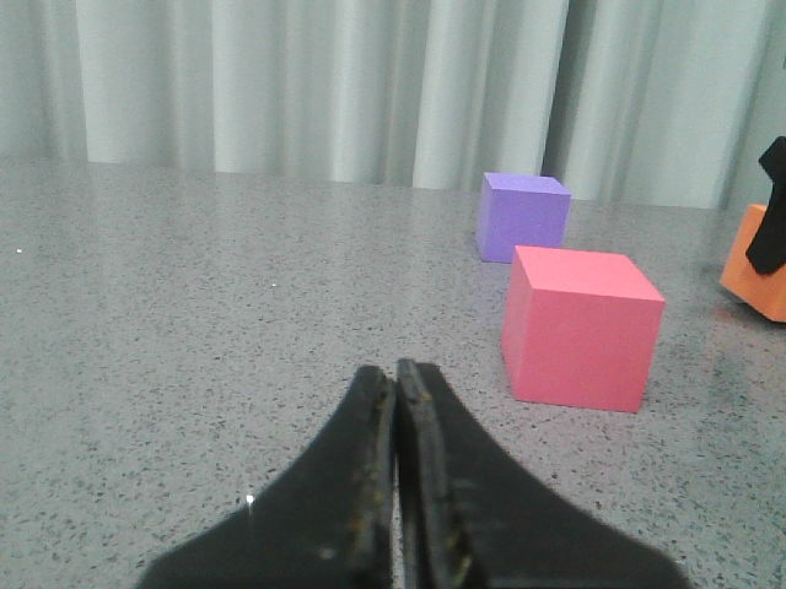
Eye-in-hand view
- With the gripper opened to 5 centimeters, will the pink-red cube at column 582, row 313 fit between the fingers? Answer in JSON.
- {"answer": false}
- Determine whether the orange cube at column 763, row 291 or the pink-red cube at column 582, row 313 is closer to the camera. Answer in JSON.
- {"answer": "pink-red cube"}
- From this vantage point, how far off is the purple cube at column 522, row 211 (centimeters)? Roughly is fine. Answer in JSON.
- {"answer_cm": 47}
